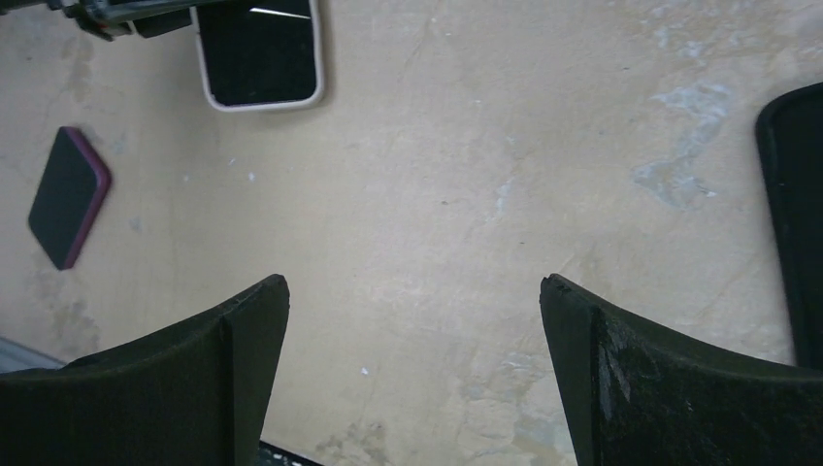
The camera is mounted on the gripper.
gripper lateral delta to the black phone case at (790, 120) (inches; positive means right)	+6.3
gripper advance to level with the black phone case at (790, 120) (inches)	2.7
